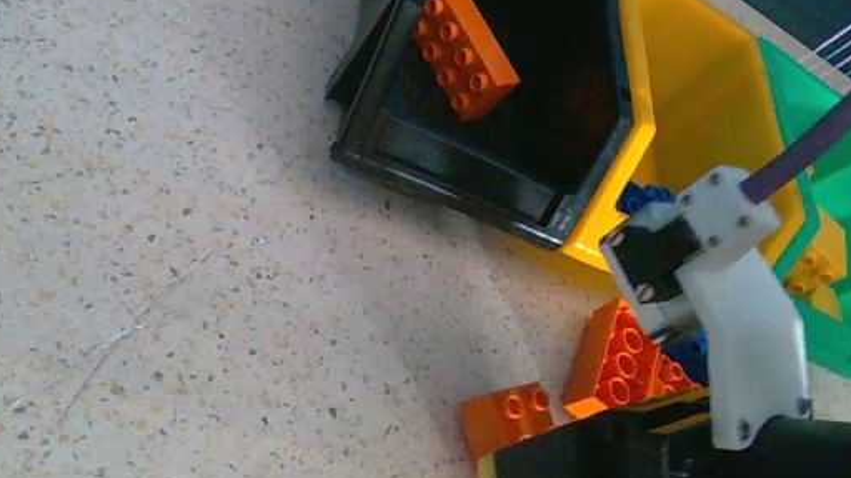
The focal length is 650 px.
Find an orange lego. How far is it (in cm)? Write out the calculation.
Position in the image: (463, 52)
Edge pixels: (431, 68), (491, 32)
Span in pixels = √((491 - 431)² + (68 - 32)²) = 70 px
Physical span ≈ 3.6 cm
Distance from the camera = focal length × physical span / span in pixels = 650 × 3.6 / 70 = 33.4 cm
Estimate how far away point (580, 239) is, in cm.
30.5
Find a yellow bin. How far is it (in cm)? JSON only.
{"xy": [703, 110], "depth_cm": 40.4}
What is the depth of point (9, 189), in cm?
22.4
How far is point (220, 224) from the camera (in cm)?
25.9
